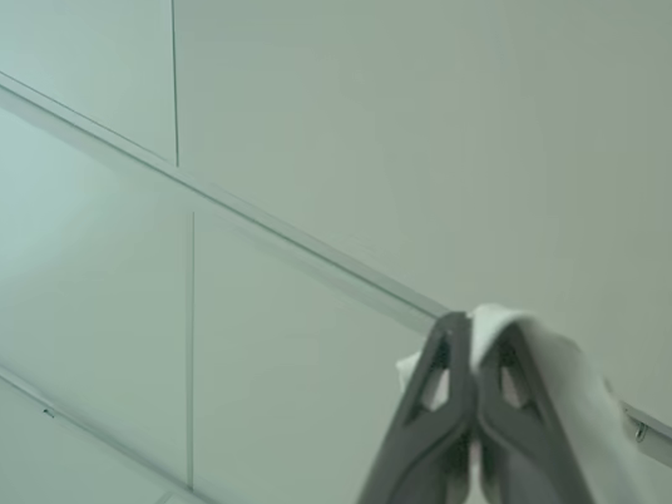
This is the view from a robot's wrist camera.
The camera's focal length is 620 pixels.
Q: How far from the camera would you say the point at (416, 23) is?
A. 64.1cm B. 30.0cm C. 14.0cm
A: A
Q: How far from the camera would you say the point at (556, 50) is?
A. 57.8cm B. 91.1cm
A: A
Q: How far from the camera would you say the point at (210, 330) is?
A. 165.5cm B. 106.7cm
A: B
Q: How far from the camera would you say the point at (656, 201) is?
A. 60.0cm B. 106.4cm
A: A
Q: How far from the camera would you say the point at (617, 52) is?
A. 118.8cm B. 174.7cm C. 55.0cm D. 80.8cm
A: C
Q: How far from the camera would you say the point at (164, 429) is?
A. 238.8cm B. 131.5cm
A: B
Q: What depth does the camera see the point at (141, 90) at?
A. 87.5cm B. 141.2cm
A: A
